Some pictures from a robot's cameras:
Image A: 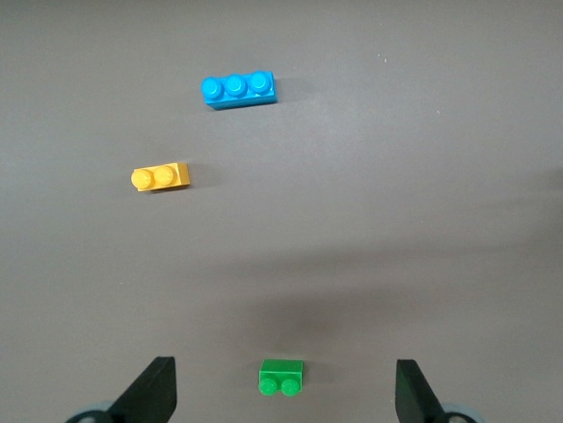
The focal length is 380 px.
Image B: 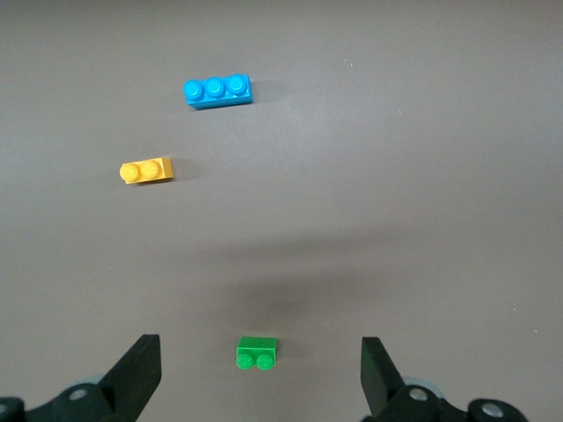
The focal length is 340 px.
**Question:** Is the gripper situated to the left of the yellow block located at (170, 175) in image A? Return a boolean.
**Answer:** false

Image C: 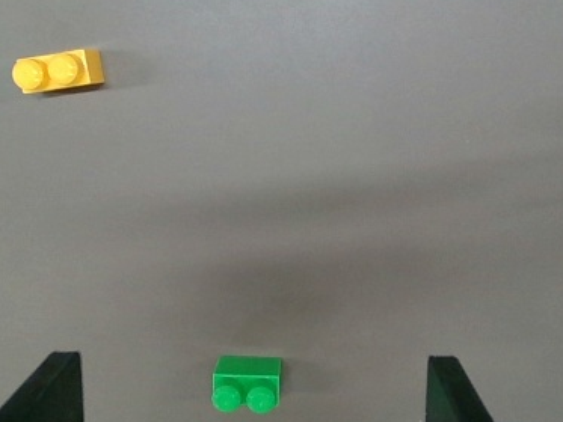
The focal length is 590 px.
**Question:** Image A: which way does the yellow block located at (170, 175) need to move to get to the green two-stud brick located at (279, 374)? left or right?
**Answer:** right

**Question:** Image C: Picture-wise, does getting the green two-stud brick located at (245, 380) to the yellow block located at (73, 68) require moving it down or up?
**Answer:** up

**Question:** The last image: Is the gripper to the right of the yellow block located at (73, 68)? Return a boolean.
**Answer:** true

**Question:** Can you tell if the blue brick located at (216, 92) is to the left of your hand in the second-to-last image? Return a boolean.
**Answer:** true

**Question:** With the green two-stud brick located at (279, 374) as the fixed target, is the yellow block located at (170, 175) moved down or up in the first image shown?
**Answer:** down

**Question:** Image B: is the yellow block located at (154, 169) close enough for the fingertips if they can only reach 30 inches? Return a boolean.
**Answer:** true

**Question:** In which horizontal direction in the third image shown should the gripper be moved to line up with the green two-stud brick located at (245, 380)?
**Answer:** left

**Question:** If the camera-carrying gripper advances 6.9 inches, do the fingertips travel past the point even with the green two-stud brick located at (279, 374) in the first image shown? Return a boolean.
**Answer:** false

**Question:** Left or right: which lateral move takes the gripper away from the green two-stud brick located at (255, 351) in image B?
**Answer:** right

